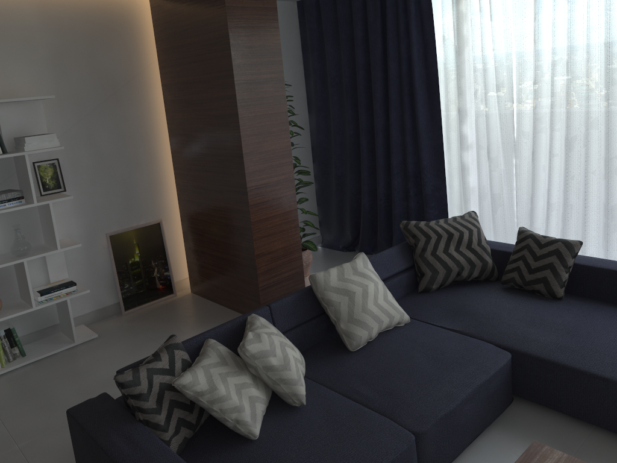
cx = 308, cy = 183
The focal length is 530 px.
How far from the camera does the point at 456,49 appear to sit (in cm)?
423

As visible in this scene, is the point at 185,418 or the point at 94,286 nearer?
the point at 185,418

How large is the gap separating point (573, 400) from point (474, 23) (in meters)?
2.76

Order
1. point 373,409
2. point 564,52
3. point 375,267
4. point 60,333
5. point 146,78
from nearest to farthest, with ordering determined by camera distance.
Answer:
1. point 373,409
2. point 375,267
3. point 564,52
4. point 60,333
5. point 146,78

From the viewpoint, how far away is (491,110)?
4154 mm

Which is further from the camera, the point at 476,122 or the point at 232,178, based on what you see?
the point at 476,122

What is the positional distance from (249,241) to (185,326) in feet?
2.81

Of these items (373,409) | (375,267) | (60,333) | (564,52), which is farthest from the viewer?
(60,333)

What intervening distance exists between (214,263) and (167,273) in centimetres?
58

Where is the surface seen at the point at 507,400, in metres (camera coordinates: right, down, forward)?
(1.00, 1.09, 2.68)

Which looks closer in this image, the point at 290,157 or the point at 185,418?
the point at 185,418

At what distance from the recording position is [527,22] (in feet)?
12.6

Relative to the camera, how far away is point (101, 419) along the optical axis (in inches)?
83.0

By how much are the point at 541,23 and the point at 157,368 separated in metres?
3.31

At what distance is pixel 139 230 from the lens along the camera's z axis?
451 centimetres

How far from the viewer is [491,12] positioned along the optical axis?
3975 mm

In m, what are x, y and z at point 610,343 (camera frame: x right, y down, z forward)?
(1.50, 0.79, 2.65)

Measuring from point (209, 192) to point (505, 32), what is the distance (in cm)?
255

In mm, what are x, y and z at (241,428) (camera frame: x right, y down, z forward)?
(-269, 987, 2150)

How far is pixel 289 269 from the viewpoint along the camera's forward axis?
4.15 meters

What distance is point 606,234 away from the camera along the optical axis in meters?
3.68

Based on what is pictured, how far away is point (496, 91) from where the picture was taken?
4091 millimetres

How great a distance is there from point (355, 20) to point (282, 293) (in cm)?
252
